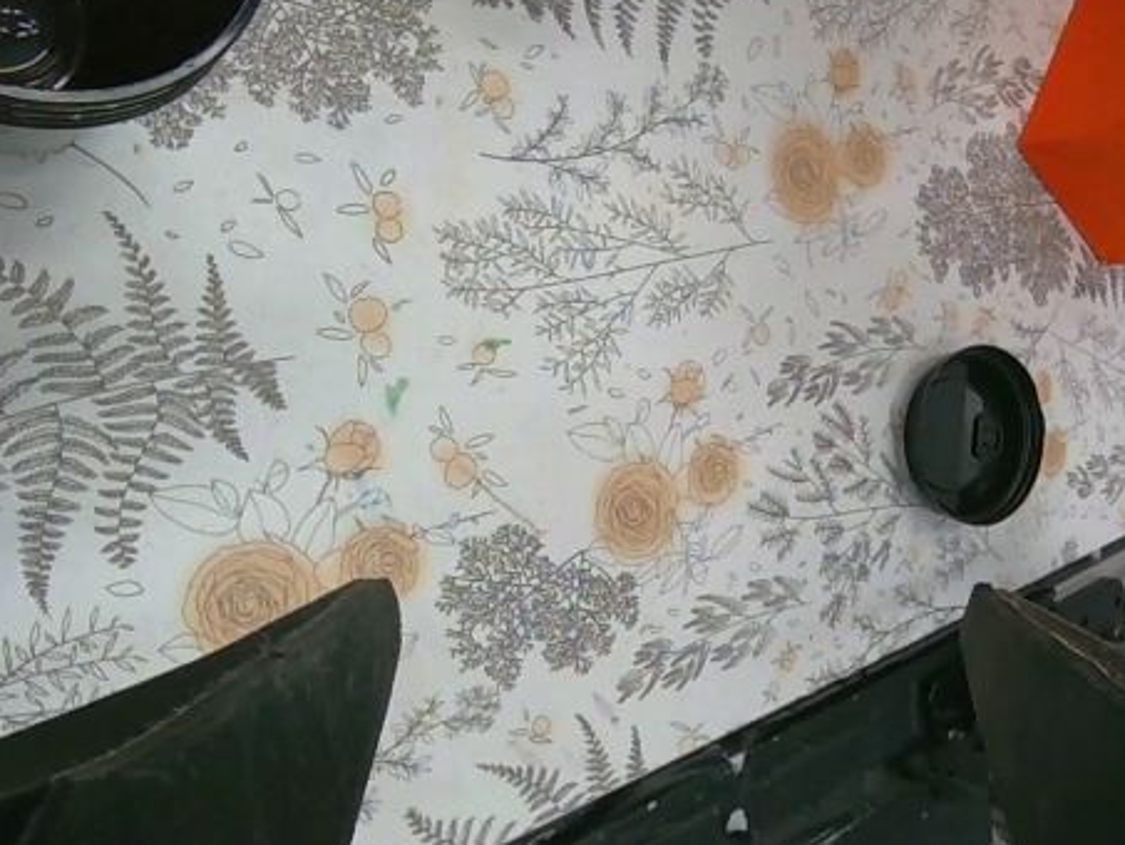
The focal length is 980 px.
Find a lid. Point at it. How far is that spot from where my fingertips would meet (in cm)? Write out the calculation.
Where the fingertips would meet: pixel (681, 609), depth ≈ 14.9 cm
Lid: pixel (972, 426), depth ≈ 51.0 cm
Ahead = object depth − fingertip depth = 51.0 − 14.9 = 36.1 cm
Right of the fingertips ≈ 14.9 cm
Down from the fingertips ≈ -5.2 cm
Total distance = √(ahead² + right² + down²) = √(36.1² + 14.9² + (-5.2)²) = 39.4 cm
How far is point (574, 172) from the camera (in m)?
0.362
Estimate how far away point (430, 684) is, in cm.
33.9
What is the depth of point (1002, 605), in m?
0.136
